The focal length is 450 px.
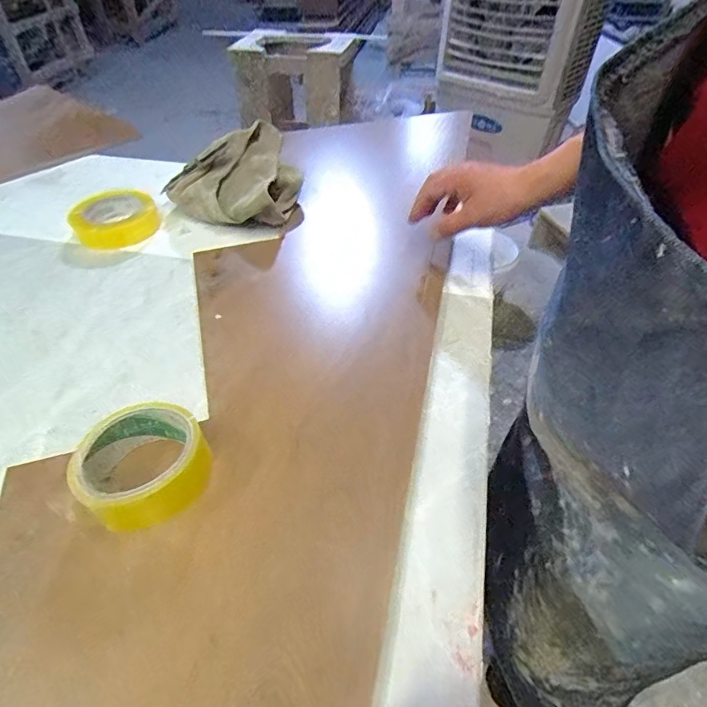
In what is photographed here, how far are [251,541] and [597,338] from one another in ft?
0.92

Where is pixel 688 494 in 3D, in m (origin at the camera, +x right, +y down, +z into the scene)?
(0.145, 0.061, 0.196)

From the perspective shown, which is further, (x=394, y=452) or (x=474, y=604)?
(x=394, y=452)

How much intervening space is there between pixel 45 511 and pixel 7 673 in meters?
0.11

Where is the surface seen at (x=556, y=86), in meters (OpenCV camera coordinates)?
(0.933, -1.227, 2.078)

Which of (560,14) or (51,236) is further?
(560,14)

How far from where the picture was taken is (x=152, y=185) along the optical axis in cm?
90.6

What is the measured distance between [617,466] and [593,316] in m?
0.08

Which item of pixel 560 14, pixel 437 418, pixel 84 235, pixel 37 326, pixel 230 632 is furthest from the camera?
pixel 560 14

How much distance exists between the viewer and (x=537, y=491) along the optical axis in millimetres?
519

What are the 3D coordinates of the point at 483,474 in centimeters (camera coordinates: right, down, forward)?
(11.3, 10.5, 39.4)

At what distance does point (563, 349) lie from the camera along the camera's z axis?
25.9cm

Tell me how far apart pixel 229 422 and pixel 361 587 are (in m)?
0.19

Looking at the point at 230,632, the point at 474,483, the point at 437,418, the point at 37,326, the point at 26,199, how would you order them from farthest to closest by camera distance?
the point at 26,199, the point at 37,326, the point at 437,418, the point at 474,483, the point at 230,632

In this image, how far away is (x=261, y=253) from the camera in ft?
2.07

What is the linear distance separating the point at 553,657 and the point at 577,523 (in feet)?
0.67

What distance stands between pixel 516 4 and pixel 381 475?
240.2 cm

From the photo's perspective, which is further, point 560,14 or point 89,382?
point 560,14

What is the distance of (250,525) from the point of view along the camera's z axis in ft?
1.17

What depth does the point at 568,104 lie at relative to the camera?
2.21 m

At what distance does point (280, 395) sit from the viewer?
1.475 feet

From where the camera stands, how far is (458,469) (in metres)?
0.40

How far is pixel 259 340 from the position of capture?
1.680 ft
